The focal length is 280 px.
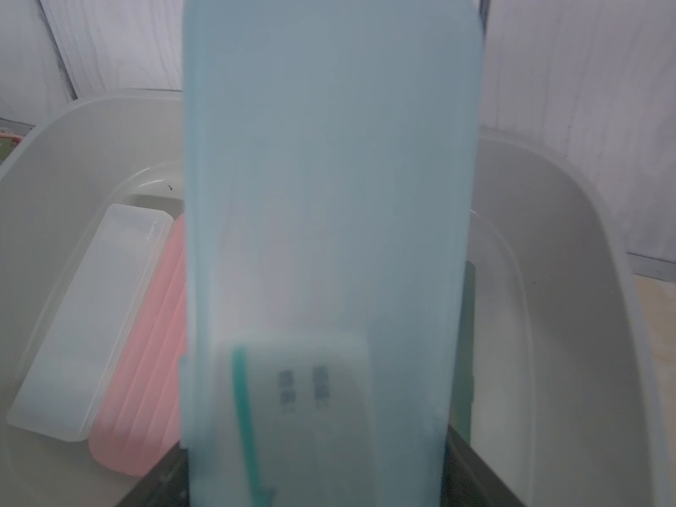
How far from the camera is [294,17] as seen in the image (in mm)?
75

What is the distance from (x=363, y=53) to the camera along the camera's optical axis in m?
0.08

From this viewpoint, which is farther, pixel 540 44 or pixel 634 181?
pixel 634 181

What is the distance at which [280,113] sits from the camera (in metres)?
0.07

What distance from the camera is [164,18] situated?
22.7 cm

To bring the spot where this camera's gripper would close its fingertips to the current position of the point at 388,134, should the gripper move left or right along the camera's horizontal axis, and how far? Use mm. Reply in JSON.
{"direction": "right", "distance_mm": 19}

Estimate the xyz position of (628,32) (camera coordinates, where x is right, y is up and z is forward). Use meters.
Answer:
(0.157, 0.112, 0.171)

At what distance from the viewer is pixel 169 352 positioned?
23.2 cm

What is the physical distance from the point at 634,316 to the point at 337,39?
0.21 metres

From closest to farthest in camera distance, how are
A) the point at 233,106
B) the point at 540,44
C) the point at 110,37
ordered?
the point at 233,106, the point at 540,44, the point at 110,37

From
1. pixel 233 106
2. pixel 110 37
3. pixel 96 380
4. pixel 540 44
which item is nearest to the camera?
pixel 233 106

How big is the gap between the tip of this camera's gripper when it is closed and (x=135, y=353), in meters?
0.22

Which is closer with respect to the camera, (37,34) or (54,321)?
(54,321)

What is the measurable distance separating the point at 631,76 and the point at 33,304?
0.45m

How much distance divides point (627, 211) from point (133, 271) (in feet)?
1.40

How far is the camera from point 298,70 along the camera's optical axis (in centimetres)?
7.5

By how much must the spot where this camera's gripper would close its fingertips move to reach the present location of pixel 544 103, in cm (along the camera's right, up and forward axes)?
(14.4, 14.8, 11.2)

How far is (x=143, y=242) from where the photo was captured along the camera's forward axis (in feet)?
0.86

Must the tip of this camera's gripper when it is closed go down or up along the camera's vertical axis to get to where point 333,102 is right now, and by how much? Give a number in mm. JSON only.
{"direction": "up", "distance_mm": 92}

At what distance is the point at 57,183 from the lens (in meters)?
0.23

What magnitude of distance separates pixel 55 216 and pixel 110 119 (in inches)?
3.60

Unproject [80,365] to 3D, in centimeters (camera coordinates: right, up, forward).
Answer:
(-21.4, -8.6, 21.8)

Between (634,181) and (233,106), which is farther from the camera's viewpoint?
(634,181)

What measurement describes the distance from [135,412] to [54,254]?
0.477ft

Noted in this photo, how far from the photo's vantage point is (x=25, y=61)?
0.986 ft

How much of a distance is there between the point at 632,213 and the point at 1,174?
19.44 inches

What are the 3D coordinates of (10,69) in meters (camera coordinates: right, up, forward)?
(-0.380, 0.200, 0.313)
